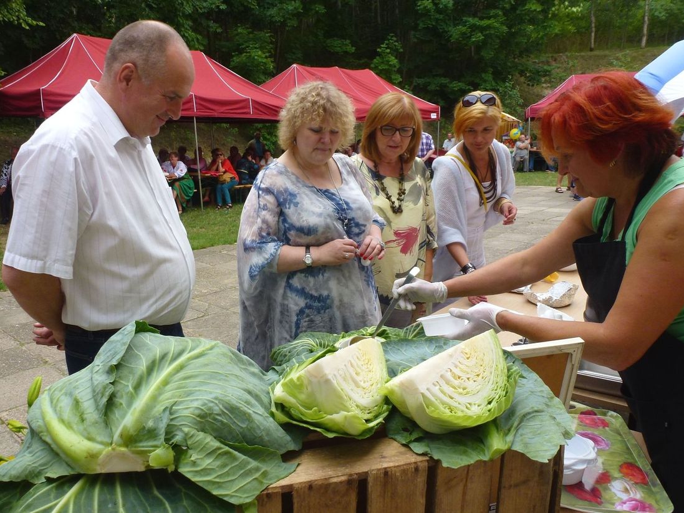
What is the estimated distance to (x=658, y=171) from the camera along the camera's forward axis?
152 cm

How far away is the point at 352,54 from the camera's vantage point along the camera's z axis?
31559 millimetres

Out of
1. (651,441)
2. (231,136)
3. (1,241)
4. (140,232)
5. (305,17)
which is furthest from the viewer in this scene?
(305,17)

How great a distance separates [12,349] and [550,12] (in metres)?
39.4

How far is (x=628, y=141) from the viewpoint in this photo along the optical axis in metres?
1.49

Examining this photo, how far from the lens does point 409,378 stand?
3.48 feet

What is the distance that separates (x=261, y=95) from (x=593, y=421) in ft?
40.6

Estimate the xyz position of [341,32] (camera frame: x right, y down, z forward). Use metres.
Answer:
(-0.04, -14.05, 31.23)

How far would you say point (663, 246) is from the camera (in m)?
1.39

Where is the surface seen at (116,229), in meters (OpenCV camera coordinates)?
(-0.82, -0.10, 1.82)

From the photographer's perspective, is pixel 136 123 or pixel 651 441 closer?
pixel 651 441

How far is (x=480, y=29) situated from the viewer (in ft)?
99.9

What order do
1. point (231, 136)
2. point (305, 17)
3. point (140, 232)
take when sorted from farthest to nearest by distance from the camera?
point (305, 17) → point (231, 136) → point (140, 232)

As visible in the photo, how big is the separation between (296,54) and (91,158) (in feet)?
91.5

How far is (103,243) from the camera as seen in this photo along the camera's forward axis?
1816 millimetres

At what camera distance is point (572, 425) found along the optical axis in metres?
1.12

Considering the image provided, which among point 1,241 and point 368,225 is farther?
point 1,241

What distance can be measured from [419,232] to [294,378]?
2.13 meters

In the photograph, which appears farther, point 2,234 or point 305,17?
point 305,17

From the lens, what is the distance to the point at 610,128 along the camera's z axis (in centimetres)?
146

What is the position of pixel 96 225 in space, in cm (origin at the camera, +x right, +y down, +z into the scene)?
(-88, -11, 179)

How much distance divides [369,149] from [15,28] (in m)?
18.0

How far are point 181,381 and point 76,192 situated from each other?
1.04 m
